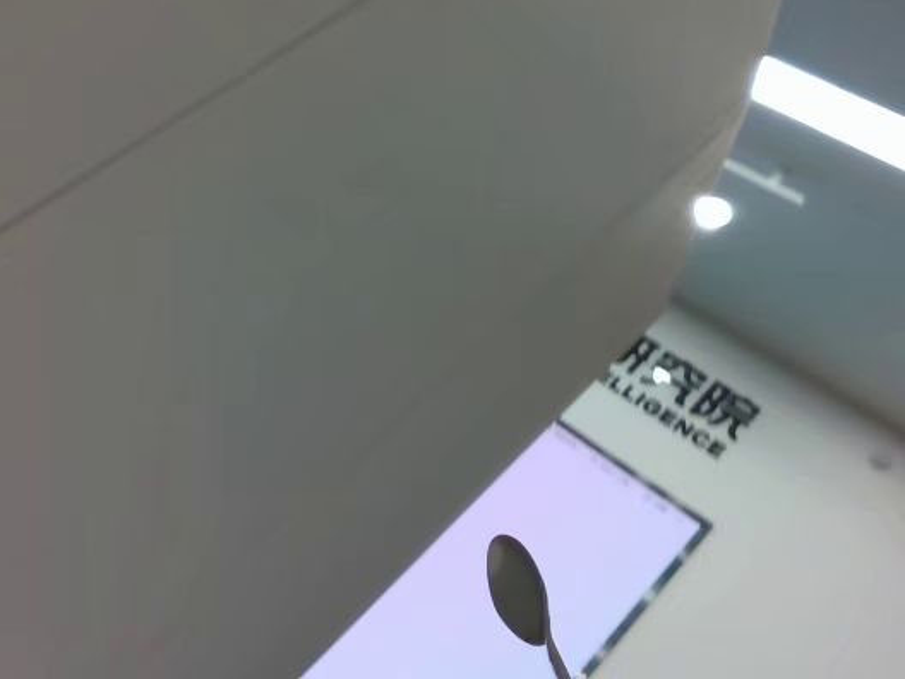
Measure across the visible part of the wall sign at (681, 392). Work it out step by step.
Real size ~ 33.0 cm
Opposite edges: (661, 425), (697, 368)
Size in pixels = sqrt((697 - 661)**2 + (425 - 368)**2) = 67 px
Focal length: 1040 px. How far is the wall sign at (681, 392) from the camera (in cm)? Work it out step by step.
Distance = focal length * real size / size in pixels = 1040 * 33.0 / 67 = 512.2 cm
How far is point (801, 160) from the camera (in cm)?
402.6
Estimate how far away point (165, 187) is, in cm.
50.5
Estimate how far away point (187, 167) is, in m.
0.509
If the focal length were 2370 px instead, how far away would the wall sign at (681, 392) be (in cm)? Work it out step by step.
Distance = focal length * real size / size in pixels = 2370 * 33.0 / 67 = 1167.3 cm
